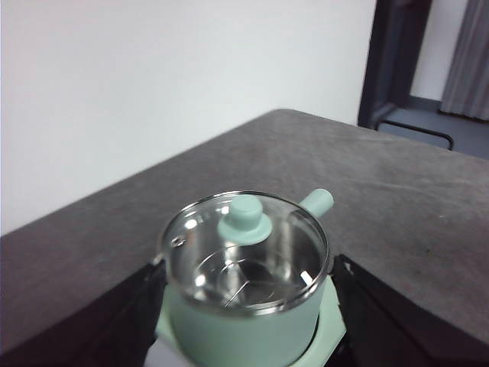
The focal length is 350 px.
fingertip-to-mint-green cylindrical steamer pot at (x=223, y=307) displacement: 2.2 centimetres left, 11.1 centimetres down, 11.2 centimetres forward
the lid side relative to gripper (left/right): Left
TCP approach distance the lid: 17.1 centimetres
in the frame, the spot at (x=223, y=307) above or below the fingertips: Below
